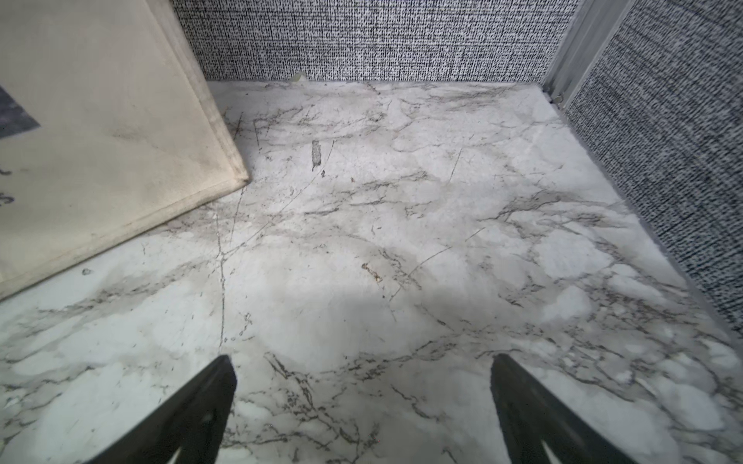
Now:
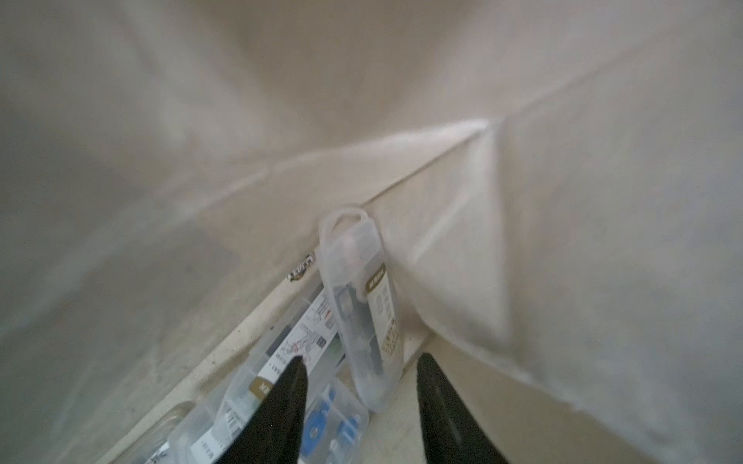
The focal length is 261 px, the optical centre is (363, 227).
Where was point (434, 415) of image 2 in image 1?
on the gripper
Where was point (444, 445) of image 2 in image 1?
on the gripper
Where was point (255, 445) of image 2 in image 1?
on the gripper
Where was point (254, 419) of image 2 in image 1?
on the gripper
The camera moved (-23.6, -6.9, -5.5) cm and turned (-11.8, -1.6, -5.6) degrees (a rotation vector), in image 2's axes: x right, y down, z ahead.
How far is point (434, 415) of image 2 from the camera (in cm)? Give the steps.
In image 1: it moves with the camera, so can't triangulate
Depth by eye ≈ 7.6 cm
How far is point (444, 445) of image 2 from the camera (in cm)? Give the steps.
In image 1: it moves with the camera, so can't triangulate
Depth by eye ≈ 7.0 cm
